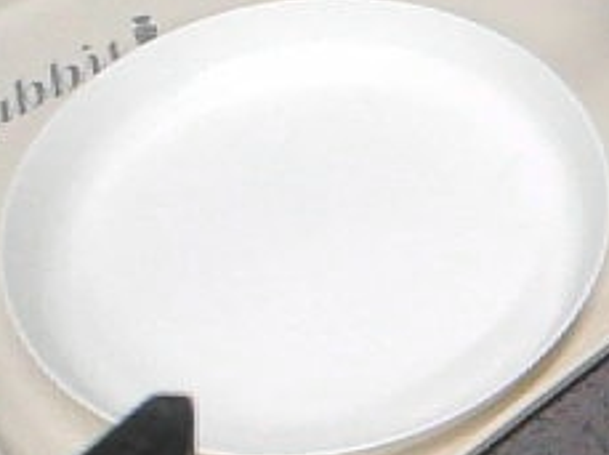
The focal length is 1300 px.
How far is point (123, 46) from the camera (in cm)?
46.9
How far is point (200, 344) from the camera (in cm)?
38.0
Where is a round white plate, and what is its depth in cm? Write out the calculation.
Position in the image: (317, 216)
Endpoints: (3, 281), (606, 180)
Size in the image = √((606 - 3)² + (281 - 180)²) = 611 px
Real size ≈ 18.0 cm
Depth = focal length · real size / size in the image = 1300 · 18.0 / 611 = 38.3 cm
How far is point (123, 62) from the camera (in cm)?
43.4
